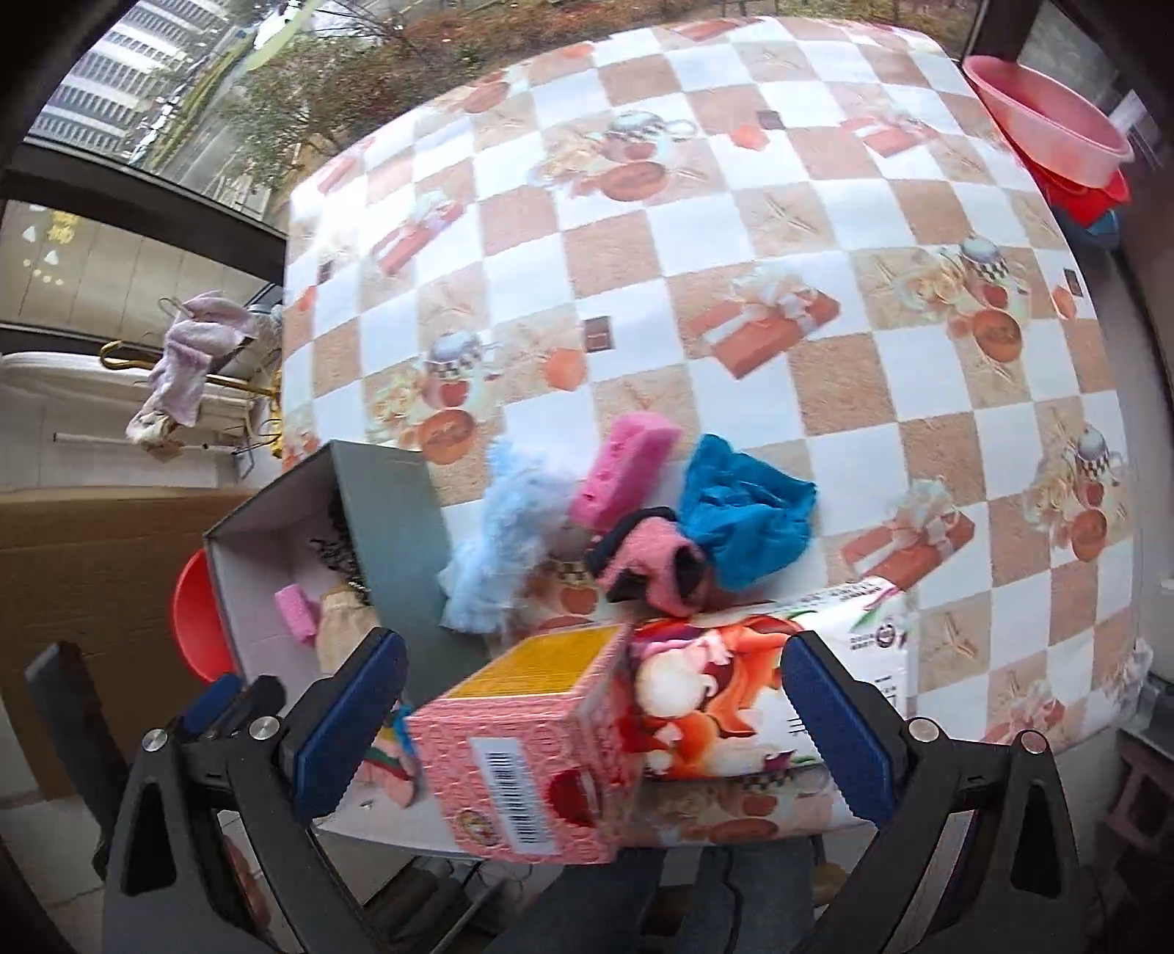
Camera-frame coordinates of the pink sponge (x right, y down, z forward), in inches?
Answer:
(0.7, -0.7, 9.3)
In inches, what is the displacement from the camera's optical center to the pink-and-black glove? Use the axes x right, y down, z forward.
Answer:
(1.2, 1.2, 8.9)
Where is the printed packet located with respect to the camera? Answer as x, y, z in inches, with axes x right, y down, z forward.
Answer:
(2.9, 4.1, 8.2)
